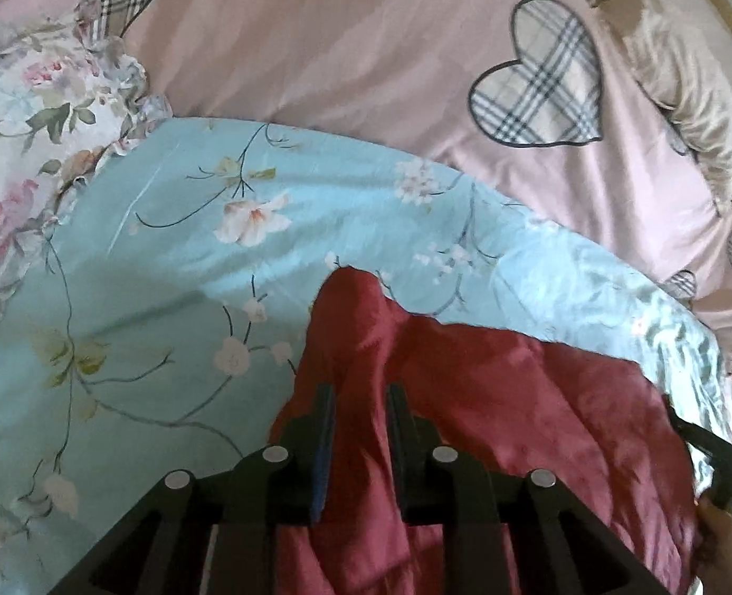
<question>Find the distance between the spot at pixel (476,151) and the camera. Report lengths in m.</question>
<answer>0.349</answer>
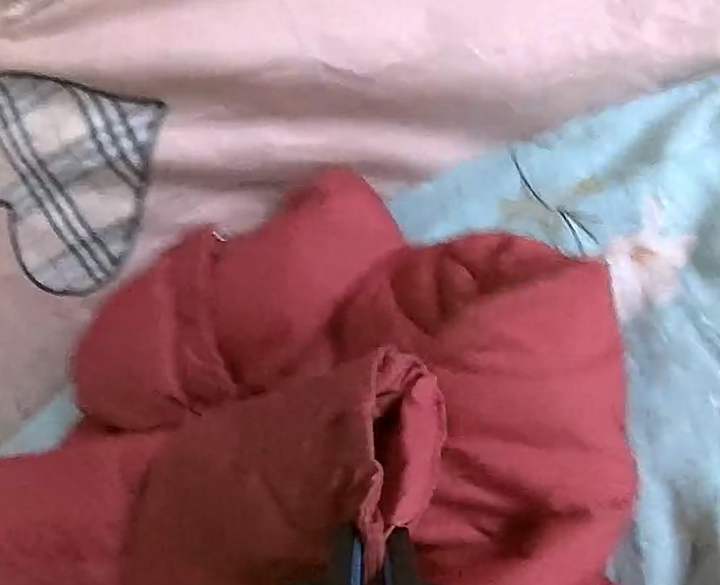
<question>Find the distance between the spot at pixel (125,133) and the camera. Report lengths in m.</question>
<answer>0.338</answer>
